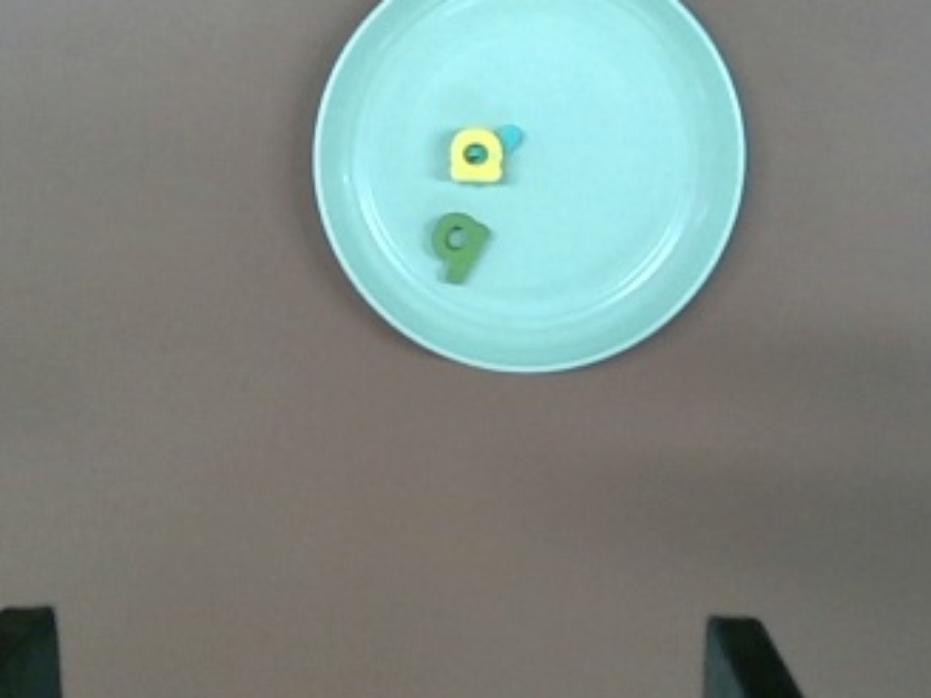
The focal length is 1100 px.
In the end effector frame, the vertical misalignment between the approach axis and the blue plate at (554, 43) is 11.0 cm up.
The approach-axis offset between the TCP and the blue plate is 36.6 cm.
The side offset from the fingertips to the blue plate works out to 5.7 cm right.
